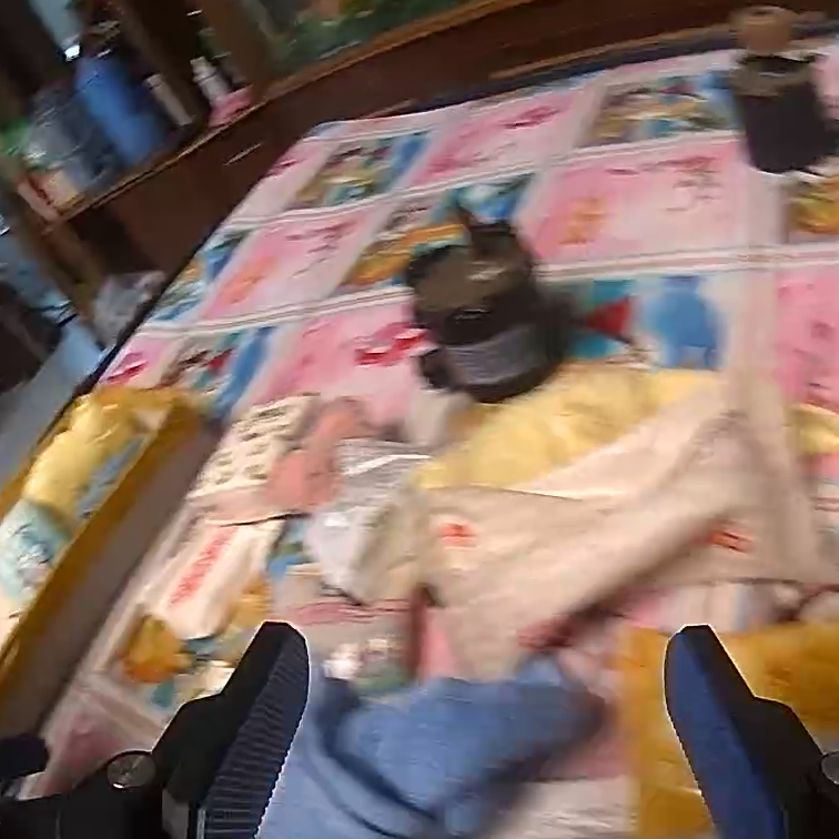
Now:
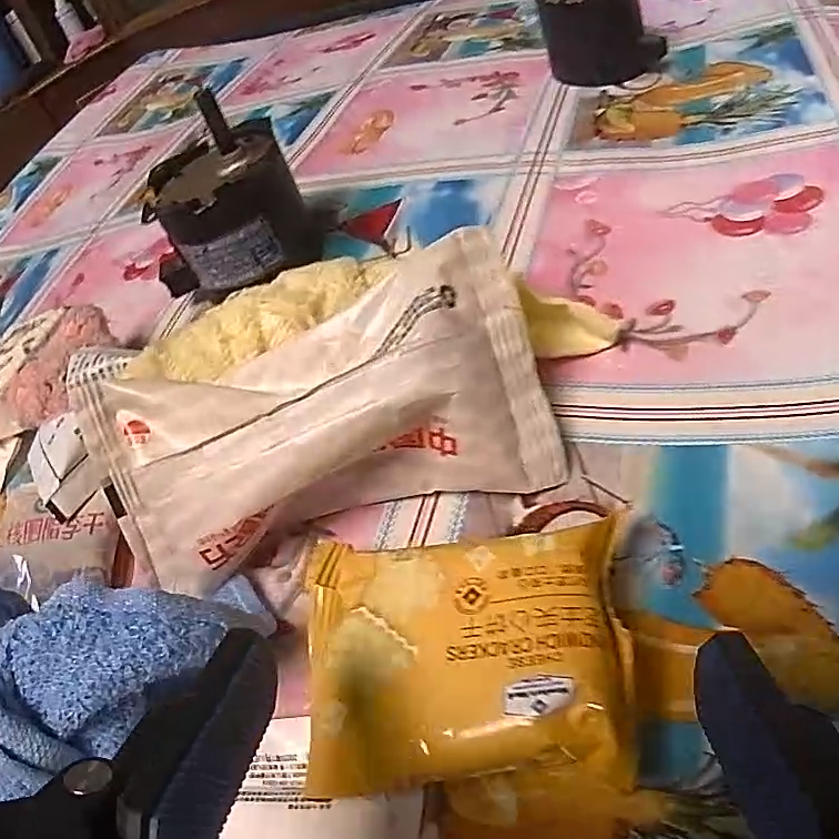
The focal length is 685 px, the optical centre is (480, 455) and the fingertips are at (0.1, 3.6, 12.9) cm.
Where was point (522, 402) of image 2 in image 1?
[791, 503]
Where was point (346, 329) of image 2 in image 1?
[644, 444]
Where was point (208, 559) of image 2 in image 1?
[528, 646]
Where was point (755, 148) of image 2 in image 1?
out of view
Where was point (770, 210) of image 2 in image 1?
out of view
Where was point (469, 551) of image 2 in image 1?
[776, 637]
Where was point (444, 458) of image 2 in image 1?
[730, 553]
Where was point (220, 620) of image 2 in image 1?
[572, 704]
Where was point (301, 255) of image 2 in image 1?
[554, 354]
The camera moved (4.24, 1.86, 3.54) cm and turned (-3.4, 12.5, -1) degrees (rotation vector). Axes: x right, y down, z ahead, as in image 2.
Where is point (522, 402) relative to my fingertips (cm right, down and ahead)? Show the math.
Match in image 1: (791, 503)
Lens distortion: too large to triangulate
Depth by eye ≈ 18.2 cm
Right of the camera = (x − centre x) × depth / focal length = (522 − 480) × 18.2 / 685 = 1.1 cm
Down from the camera = (y − centre y) × depth / focal length = (402 − 455) × 18.2 / 685 = -1.4 cm
Offset = (right, down, depth) − fingertips = (1.1, -1.4, 18.2) − (0.1, 3.6, 12.9) = (1.0, -5.0, 5.3) cm
Would the fingertips close on that exact spot? no
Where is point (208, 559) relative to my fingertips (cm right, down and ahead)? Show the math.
Match in image 1: (528, 646)
Lens distortion: too large to triangulate
Depth by eye ≈ 17.8 cm
Right of the camera ≈ -7.6 cm
Down from the camera ≈ 2.9 cm
Offset = (right, down, depth) − fingertips = (-7.6, 2.9, 17.8) − (0.1, 3.6, 12.9) = (-7.7, -0.7, 4.9) cm
Would the fingertips close on that exact spot? no
